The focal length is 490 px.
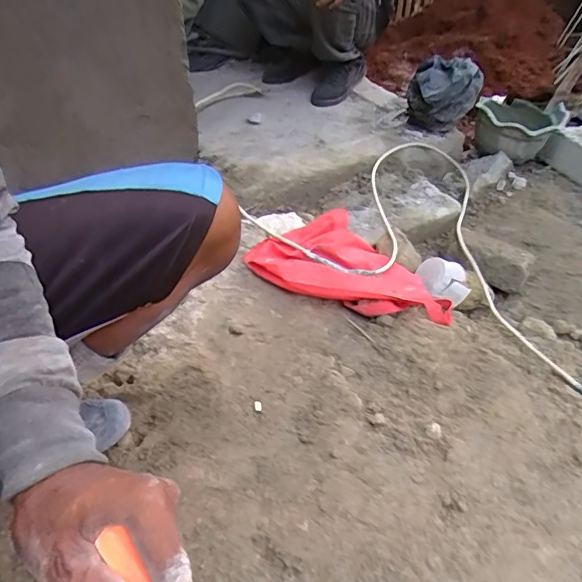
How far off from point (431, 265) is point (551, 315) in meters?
0.277

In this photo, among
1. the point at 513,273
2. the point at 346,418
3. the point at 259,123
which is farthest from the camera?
the point at 259,123

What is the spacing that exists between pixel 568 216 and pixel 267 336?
0.886 metres

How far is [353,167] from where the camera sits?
4.224 ft

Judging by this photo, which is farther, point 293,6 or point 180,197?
point 293,6

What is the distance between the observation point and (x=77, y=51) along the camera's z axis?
0.764 metres

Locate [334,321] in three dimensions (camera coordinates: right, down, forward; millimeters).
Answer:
(86, 59, 955)

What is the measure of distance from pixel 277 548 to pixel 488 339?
578 mm

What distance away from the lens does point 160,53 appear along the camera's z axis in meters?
0.873

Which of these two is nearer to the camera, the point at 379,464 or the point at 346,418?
the point at 379,464

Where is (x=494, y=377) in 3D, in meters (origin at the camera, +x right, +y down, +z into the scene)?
(0.375, 0.160, 0.905)

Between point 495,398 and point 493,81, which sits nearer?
point 495,398

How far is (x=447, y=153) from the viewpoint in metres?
1.394

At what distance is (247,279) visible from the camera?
3.345 ft

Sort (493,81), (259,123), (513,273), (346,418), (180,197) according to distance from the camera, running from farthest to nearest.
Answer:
(493,81) > (259,123) > (513,273) > (346,418) > (180,197)

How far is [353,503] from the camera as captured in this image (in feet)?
2.222

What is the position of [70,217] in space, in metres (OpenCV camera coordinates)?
(-0.215, -0.071, 0.476)

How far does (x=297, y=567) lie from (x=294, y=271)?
538 millimetres

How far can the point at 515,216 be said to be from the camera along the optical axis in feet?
4.260

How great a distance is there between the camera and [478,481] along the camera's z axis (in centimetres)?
72.2

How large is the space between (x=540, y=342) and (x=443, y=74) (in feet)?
2.458

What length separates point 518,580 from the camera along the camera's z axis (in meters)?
0.616

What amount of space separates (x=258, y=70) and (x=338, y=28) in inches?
19.19
